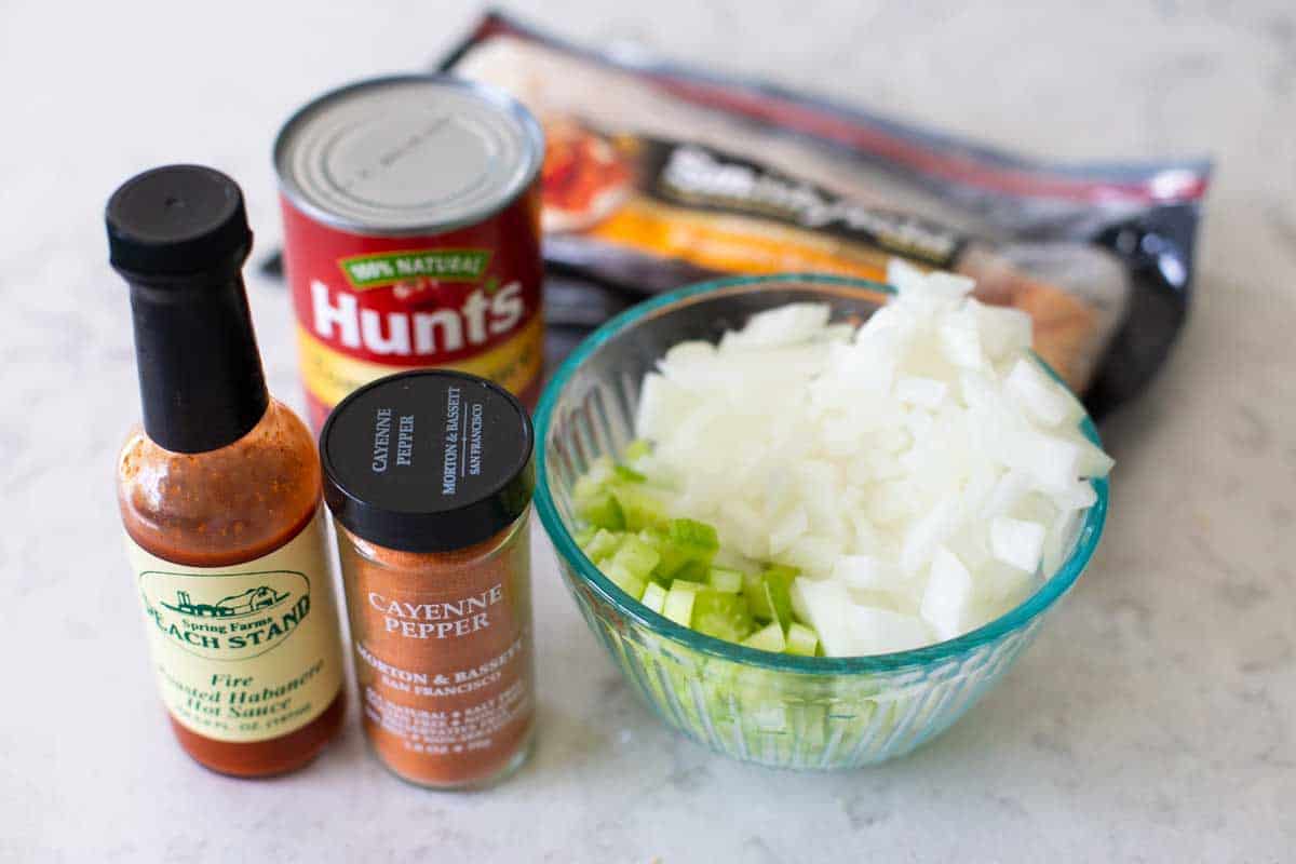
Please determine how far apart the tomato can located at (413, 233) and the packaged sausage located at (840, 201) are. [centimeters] 18.8 centimeters
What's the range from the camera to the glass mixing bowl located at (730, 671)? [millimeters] 550 millimeters
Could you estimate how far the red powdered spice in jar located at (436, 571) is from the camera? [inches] 21.3 inches
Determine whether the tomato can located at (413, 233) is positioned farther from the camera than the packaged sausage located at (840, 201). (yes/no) no
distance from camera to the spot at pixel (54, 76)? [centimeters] 84.4 centimeters
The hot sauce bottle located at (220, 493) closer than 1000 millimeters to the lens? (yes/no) yes
